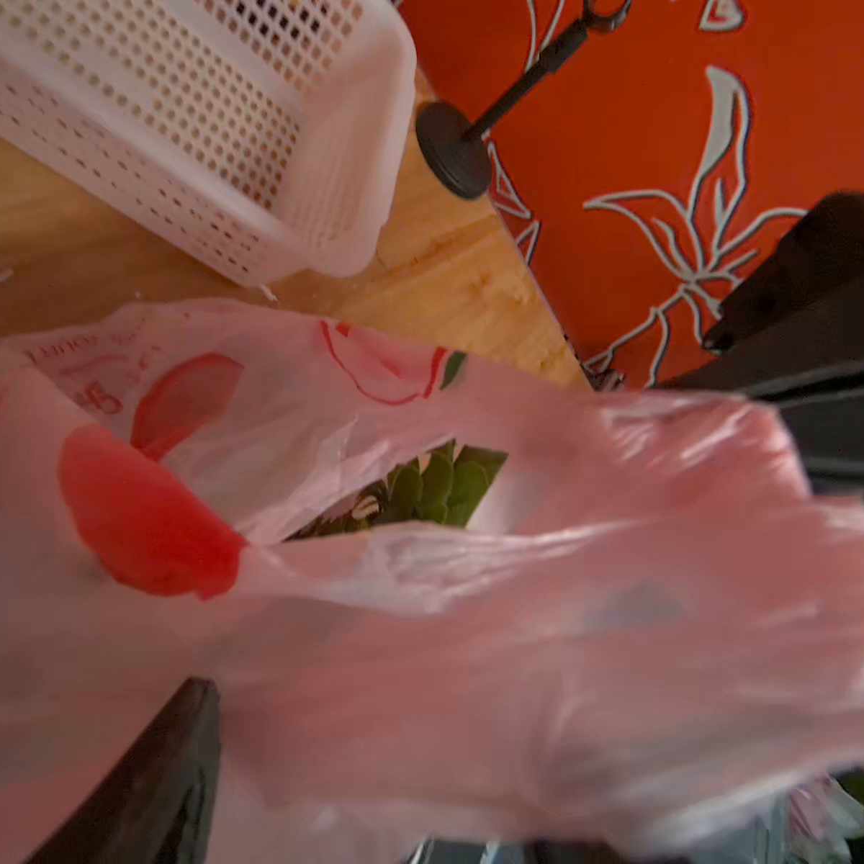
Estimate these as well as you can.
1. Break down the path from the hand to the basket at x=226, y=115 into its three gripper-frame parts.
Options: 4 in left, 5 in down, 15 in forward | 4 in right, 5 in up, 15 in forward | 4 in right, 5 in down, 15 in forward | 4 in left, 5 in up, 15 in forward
4 in left, 5 in up, 15 in forward
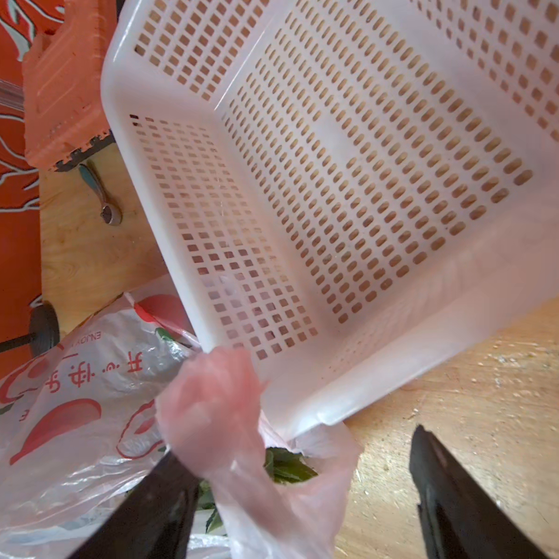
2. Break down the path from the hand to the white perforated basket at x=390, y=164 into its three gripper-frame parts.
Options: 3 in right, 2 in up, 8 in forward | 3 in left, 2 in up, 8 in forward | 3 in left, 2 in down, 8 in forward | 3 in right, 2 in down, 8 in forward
3 in right, 2 in up, 8 in forward
